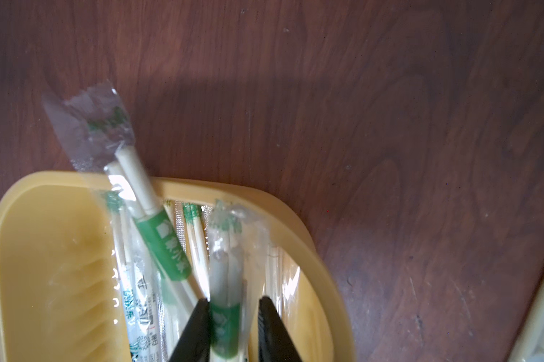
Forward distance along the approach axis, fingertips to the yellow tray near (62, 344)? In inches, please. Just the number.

1.0

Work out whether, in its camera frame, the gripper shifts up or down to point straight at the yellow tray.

down

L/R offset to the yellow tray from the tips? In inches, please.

4.2 to the left

